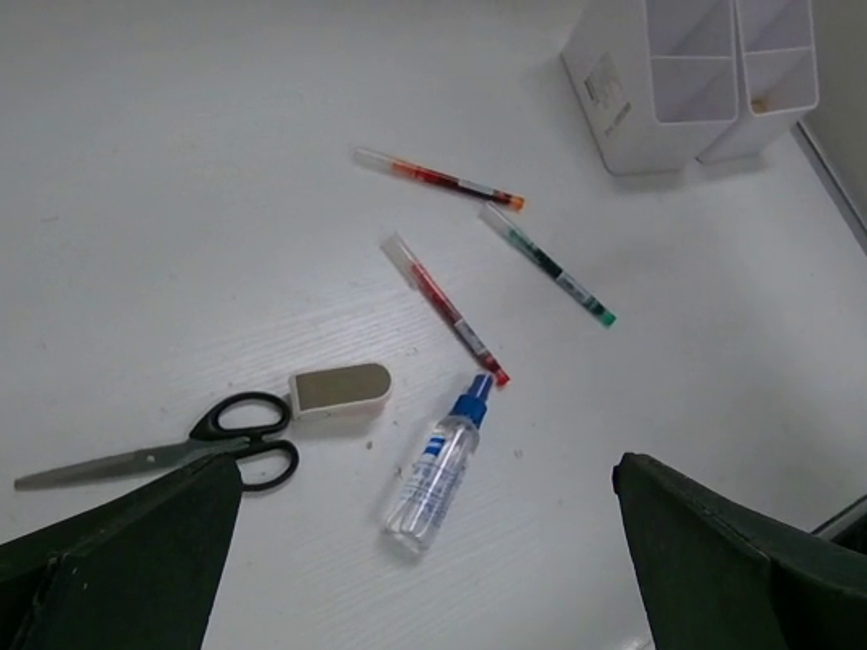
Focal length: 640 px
Which side of the scissors, left or right in the camera view, faces away from the blue-capped bottle at x=435, y=477? left
If a vertical line swept across the image from left to right, which would it hit last: the blue-capped bottle at x=435, y=477 or the scissors? the blue-capped bottle
